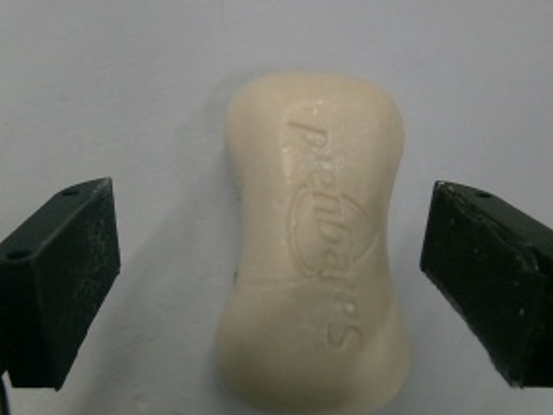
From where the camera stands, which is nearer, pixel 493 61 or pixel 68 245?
pixel 68 245

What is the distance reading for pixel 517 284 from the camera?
78mm

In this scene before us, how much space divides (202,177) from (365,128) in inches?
2.12

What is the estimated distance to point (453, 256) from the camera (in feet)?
0.318

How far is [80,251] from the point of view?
82mm

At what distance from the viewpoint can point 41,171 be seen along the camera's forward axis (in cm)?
12.9

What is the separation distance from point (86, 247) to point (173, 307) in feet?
0.161

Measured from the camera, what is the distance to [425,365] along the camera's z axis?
0.136 metres

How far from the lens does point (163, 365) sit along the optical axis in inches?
4.91

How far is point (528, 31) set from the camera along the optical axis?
16.2 cm

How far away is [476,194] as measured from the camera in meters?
0.098

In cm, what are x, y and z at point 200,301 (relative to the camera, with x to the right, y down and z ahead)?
(-2.4, 2.9, 12.9)

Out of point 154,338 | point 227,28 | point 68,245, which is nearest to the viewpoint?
point 68,245

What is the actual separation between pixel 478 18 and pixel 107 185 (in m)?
0.144

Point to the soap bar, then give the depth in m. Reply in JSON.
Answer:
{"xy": [313, 245], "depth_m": 0.105}

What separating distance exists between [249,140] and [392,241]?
0.061 m

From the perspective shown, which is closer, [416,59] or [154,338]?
[154,338]

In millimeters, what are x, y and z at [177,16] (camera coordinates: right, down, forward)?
(-34, -66, 144)
